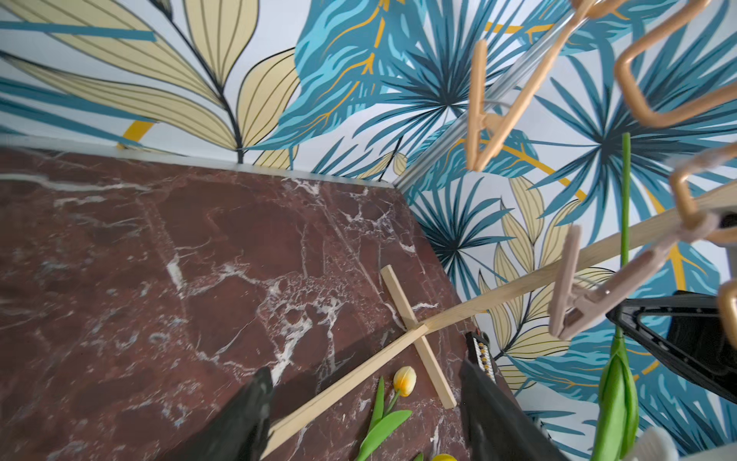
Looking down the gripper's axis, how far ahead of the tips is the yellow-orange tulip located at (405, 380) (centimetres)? 20.7
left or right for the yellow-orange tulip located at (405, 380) right
